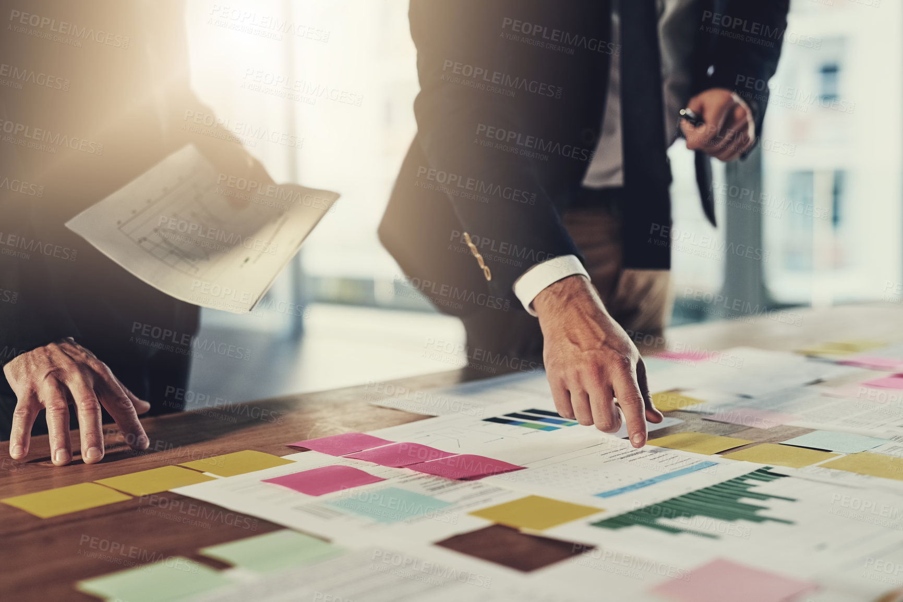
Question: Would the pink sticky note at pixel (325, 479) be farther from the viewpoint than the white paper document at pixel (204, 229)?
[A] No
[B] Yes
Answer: A

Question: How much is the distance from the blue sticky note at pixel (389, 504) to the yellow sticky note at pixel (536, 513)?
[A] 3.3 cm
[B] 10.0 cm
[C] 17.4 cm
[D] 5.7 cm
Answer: B

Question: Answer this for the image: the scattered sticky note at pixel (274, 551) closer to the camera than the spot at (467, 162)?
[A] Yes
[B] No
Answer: A

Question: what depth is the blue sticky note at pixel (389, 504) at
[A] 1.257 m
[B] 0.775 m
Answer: B

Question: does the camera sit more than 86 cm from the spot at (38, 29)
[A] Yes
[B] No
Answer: A

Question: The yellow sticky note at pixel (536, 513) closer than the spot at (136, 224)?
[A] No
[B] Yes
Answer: B

